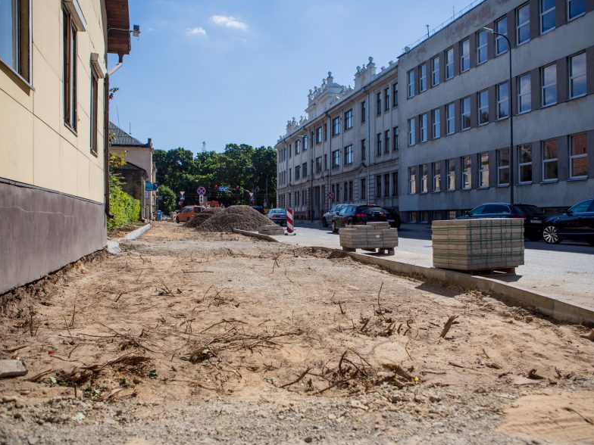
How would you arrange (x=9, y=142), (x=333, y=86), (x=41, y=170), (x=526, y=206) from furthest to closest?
(x=333, y=86) → (x=526, y=206) → (x=41, y=170) → (x=9, y=142)

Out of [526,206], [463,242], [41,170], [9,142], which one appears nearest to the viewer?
[9,142]

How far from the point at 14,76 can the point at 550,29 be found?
83.0 ft

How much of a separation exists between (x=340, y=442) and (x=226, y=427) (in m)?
0.67

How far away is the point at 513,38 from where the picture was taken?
25840 millimetres

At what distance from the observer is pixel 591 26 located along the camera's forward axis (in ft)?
68.5

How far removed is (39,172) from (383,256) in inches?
313

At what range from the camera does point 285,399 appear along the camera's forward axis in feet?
10.7

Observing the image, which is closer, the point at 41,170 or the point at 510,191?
the point at 41,170

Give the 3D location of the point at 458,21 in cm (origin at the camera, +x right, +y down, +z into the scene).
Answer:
(1029, -1285, 3043)

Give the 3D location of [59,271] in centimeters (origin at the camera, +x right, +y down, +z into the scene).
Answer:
(-329, 68, 687)

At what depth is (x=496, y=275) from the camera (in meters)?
8.08

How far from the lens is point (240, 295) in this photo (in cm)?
657

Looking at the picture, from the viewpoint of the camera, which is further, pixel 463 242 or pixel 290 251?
pixel 290 251

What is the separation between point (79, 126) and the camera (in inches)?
361

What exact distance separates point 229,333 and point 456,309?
9.43ft

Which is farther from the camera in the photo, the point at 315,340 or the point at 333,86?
the point at 333,86

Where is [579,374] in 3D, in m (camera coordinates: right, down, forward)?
(2.11, 1.14, 3.55)

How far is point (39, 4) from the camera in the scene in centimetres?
619

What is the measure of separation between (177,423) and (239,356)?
1.17 meters

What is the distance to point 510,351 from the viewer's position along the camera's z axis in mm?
4176

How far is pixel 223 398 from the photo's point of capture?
10.7ft

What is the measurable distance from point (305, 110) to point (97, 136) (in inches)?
2152
